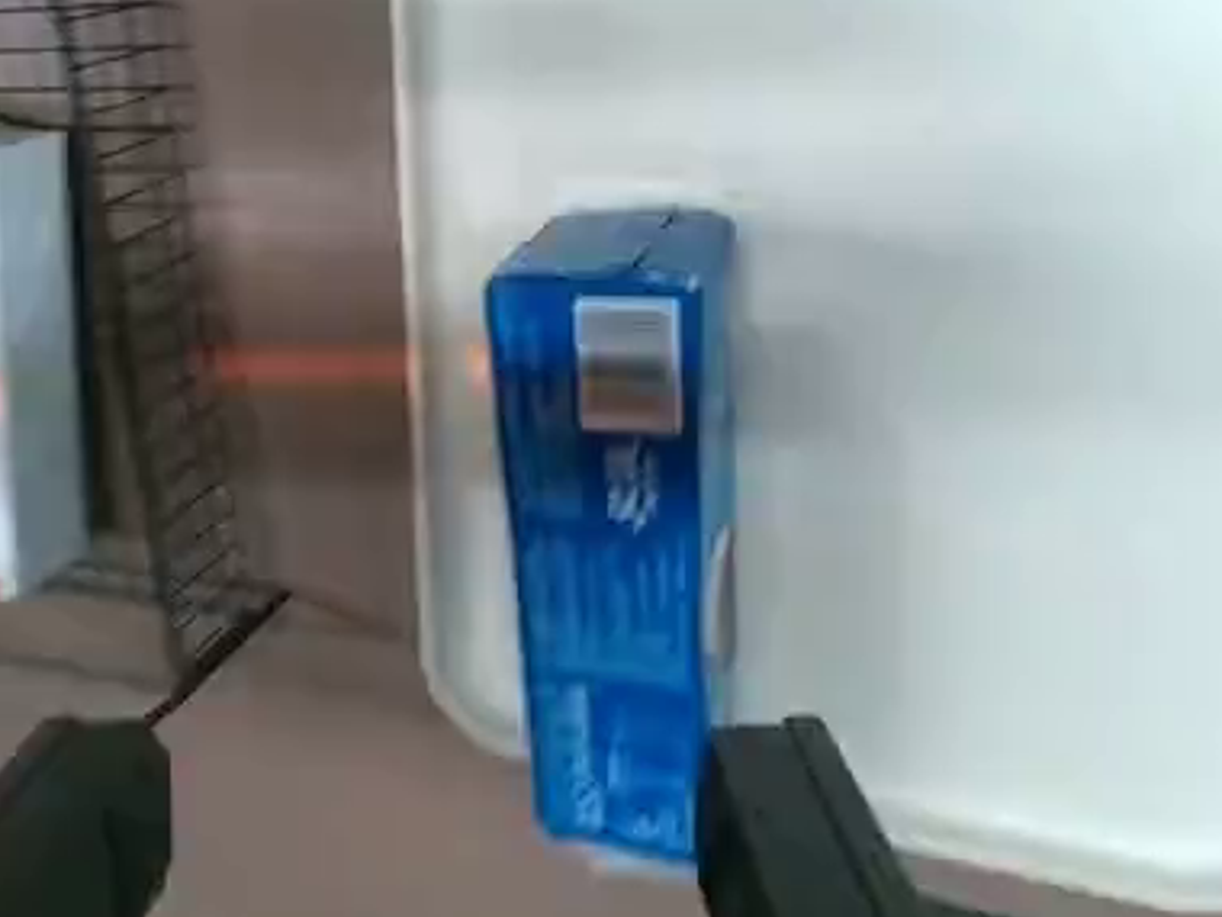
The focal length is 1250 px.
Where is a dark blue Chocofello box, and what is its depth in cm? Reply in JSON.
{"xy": [609, 310], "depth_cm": 29.9}
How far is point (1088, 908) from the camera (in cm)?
38.1
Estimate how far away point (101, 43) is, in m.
0.398
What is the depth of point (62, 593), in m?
0.490
